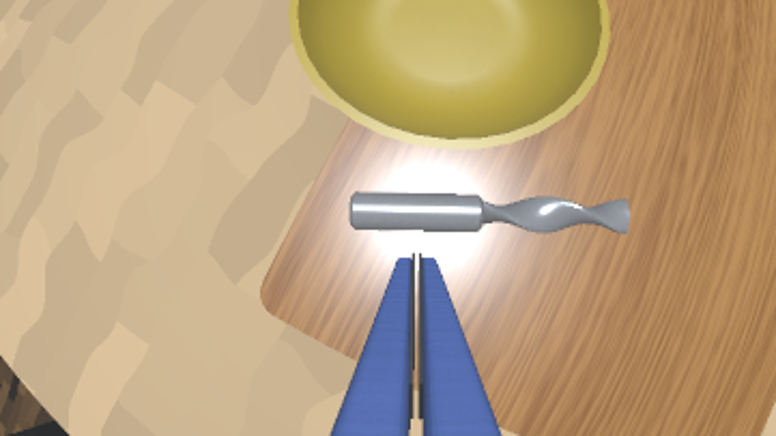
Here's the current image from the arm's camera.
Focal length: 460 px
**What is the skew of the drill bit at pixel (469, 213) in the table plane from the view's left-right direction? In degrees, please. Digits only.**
2

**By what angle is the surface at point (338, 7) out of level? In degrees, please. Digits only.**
45

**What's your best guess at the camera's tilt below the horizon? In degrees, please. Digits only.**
81

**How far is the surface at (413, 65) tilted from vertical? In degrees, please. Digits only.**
90

